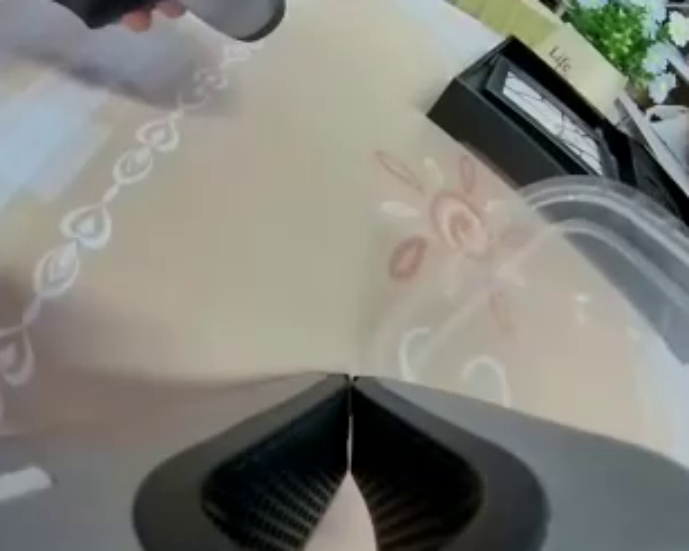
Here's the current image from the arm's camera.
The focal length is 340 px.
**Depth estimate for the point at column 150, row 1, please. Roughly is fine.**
about 0.10 meters

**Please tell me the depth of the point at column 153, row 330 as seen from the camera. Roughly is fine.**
about 0.10 meters

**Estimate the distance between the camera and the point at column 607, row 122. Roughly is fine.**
about 0.29 meters

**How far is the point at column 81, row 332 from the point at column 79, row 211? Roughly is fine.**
about 0.05 meters

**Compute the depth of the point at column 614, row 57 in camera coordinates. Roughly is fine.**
about 0.26 meters

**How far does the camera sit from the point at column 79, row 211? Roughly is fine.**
about 0.11 meters

